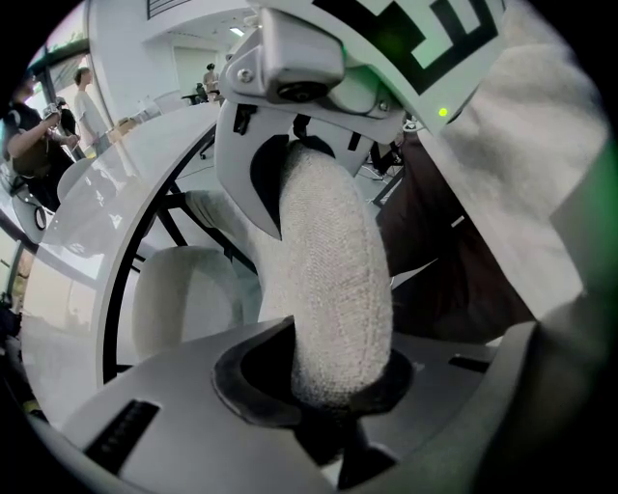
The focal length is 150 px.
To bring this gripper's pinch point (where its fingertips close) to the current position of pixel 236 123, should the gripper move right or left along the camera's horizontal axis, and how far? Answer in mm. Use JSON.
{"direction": "left", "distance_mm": 51}

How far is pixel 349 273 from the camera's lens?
0.072 m

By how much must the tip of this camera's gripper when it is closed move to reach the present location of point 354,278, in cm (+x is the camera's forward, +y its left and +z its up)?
(-4.0, -1.5, 3.7)

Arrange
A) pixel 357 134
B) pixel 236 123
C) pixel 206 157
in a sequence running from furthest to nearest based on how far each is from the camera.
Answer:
pixel 206 157 → pixel 357 134 → pixel 236 123

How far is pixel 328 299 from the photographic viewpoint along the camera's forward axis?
0.246 ft

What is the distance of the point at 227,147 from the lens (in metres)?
0.075

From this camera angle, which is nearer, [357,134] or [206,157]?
[357,134]

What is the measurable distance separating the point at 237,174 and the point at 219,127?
0.107 feet

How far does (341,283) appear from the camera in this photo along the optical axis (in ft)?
0.238

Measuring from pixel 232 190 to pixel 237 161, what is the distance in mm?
23

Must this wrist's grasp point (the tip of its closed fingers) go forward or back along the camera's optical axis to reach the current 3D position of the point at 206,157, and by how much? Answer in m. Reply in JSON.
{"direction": "forward", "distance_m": 1.365}

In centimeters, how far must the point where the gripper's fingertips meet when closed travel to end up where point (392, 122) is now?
15.1

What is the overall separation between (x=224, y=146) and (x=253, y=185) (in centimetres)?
3.4

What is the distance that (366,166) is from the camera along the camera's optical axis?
5.894ft

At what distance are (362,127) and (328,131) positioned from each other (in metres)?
0.023

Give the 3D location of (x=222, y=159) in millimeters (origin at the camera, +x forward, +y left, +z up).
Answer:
(80, 57, 57)

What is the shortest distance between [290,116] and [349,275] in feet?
0.319

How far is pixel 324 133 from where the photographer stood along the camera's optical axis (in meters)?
0.085

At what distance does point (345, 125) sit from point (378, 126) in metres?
0.024

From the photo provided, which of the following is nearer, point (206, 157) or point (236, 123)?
point (236, 123)

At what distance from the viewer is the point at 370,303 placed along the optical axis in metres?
0.065

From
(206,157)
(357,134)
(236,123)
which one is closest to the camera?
(236,123)

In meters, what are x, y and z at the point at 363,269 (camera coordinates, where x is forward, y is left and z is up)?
(0.070, -0.028, -0.012)

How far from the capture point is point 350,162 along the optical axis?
102 mm

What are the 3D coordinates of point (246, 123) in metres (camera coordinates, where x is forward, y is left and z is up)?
(0.067, 0.037, 0.073)

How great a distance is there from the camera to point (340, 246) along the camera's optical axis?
78 millimetres
